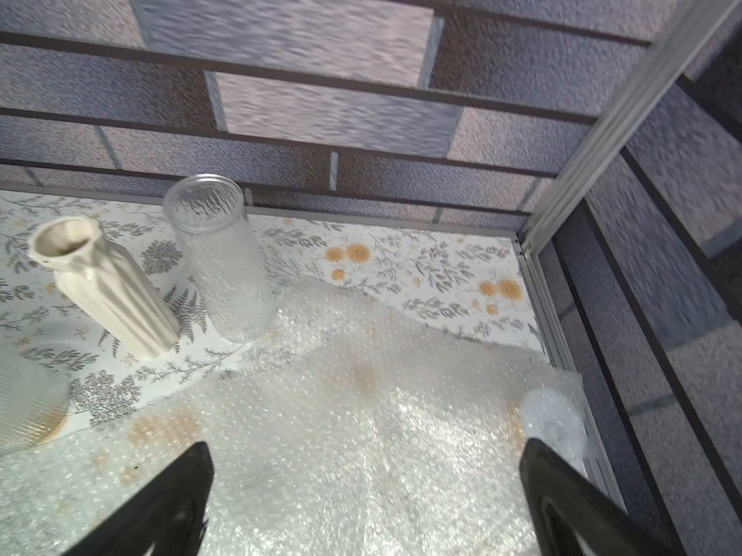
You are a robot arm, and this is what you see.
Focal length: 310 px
Give me a length estimate for the white fluted ceramic vase. Measure in metres. Roughly is fine. Leave out the unit.

0.19

Please report the distance between the lens and the bubble wrap. Measure in metres. Roughly is fine. Leave out the unit.

0.36

